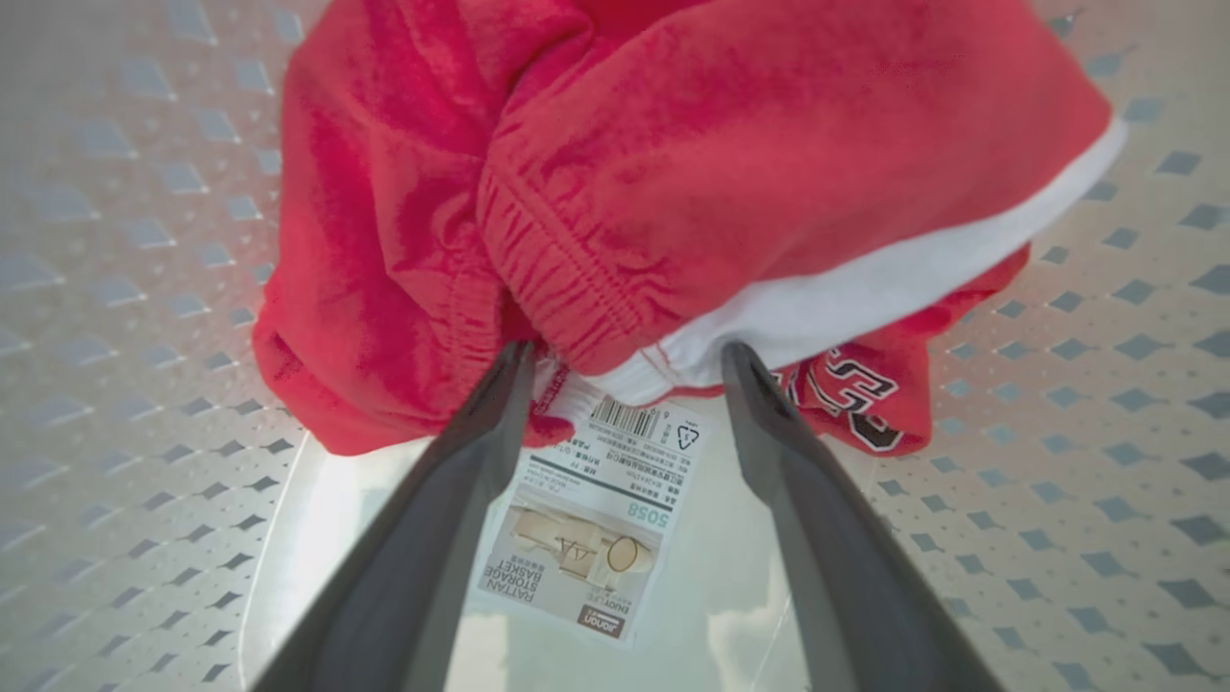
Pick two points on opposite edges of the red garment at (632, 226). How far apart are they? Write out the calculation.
Real size ≈ 16.6 cm
Edges: (281, 226), (1042, 226)
Size in the image = 1042 − 281 = 761 px
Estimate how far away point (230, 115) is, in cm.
9.0
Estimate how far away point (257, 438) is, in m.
0.133
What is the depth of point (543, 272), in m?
0.098
